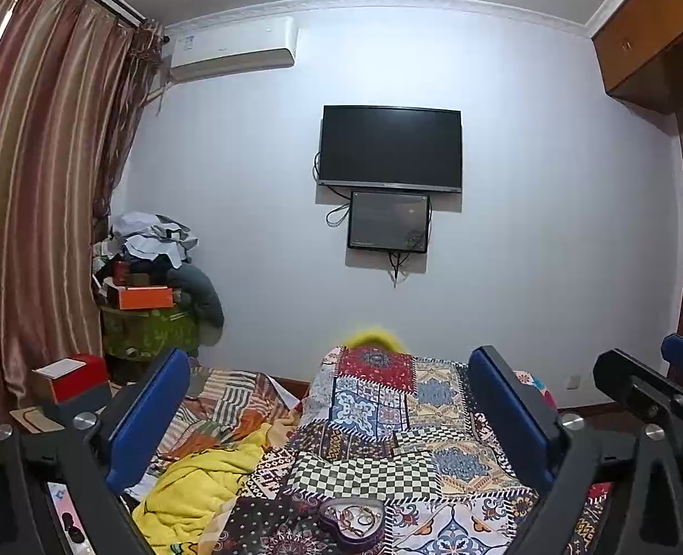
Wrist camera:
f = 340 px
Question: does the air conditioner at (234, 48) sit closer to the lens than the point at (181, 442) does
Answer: No.

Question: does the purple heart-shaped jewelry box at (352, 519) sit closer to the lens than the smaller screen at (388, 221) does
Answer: Yes.

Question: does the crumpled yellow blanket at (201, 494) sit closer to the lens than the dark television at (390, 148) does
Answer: Yes.

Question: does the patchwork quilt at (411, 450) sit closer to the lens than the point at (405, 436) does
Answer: Yes.

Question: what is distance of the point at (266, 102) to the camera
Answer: 174.4 cm.

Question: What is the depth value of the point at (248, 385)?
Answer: 119.2 cm.

